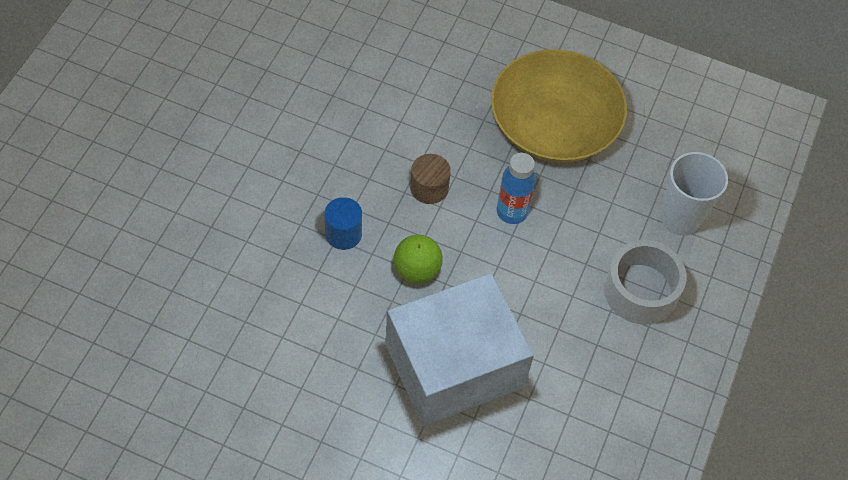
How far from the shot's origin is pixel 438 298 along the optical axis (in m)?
1.458

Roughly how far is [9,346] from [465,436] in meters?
0.555

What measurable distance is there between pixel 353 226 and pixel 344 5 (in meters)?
0.400

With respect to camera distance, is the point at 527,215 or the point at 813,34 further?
the point at 813,34

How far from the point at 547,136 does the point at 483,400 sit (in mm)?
398

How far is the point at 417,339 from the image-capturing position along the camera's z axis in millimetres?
1430

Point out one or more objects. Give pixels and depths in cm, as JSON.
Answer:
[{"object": "bowl", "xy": [558, 105], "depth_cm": 171.4}, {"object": "bottle", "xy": [516, 189], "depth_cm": 155.2}]

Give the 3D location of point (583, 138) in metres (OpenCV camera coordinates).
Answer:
(0.214, -0.136, 1.687)

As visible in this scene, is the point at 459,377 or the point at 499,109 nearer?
the point at 459,377

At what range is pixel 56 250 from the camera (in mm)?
1571

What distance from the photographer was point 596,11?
300.4 centimetres

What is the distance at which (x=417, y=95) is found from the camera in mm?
1717

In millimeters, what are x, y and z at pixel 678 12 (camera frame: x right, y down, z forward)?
(611, -546, 3015)

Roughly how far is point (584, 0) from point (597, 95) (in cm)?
137.9

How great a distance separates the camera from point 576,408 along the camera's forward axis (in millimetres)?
1497

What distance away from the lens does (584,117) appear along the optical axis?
67.12 inches

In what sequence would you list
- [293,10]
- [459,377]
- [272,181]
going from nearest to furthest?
[459,377] < [272,181] < [293,10]

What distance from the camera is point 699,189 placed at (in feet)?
5.286
